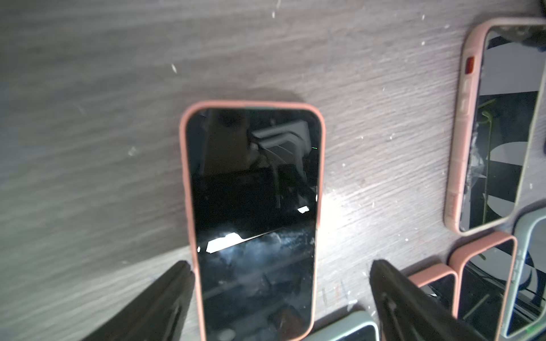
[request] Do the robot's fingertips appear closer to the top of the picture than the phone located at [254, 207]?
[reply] no
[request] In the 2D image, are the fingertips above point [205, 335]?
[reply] yes
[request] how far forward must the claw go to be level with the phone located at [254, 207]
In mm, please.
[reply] 21 mm
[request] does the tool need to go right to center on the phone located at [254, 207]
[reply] no
